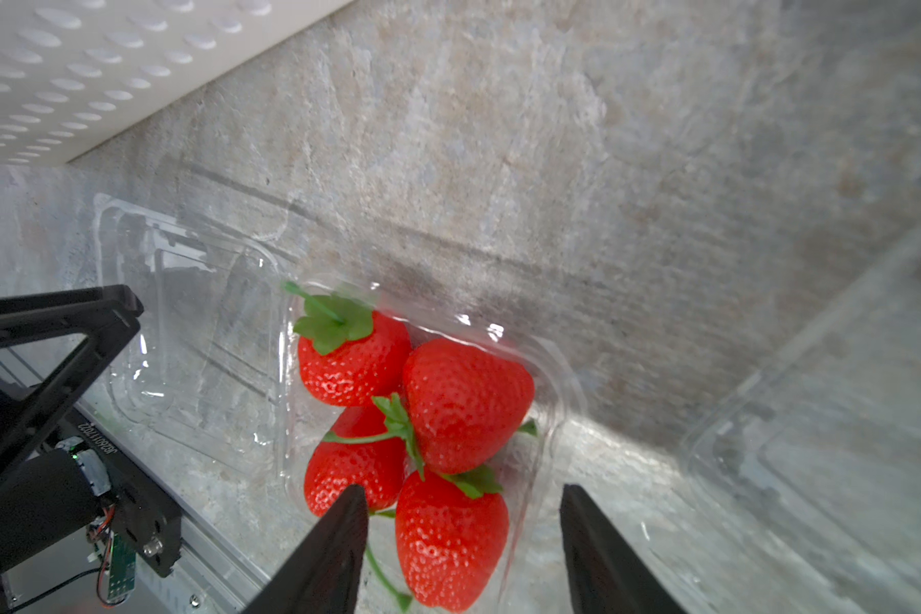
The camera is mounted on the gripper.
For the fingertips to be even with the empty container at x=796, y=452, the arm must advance 9 millimeters.
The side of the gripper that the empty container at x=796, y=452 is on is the right.
